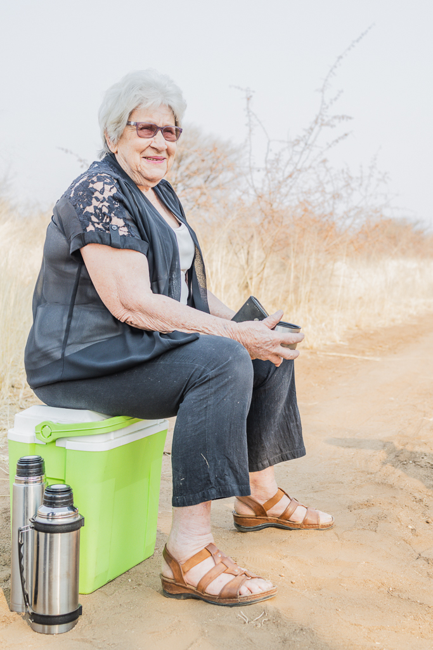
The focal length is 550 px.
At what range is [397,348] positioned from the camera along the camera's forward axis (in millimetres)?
7086

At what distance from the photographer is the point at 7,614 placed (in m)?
1.49

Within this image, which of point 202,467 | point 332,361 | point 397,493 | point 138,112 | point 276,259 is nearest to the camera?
point 202,467

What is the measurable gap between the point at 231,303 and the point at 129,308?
16.1 feet

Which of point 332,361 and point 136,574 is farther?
point 332,361

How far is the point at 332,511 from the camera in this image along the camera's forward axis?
2316 mm

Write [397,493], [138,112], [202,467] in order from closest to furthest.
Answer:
[202,467] → [138,112] → [397,493]

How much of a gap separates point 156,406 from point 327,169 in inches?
264

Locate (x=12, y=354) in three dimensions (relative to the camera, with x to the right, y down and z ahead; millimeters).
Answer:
(-1422, 205, 3834)

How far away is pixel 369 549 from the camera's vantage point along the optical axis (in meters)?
1.96

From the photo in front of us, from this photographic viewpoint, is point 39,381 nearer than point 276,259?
Yes

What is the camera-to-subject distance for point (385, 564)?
184 cm

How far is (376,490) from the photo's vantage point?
8.37ft

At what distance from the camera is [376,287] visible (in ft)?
36.9

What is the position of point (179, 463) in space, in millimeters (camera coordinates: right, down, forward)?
(-103, 386, 1539)

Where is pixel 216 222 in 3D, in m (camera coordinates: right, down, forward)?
(0.00, -1.29, 6.93)

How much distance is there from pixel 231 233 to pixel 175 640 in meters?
5.82

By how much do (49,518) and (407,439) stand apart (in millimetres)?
2469

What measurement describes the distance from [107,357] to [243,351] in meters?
0.39

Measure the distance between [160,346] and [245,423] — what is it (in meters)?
0.33

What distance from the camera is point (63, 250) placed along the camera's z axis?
1.64 meters

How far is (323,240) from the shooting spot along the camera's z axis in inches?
310

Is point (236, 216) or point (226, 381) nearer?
point (226, 381)
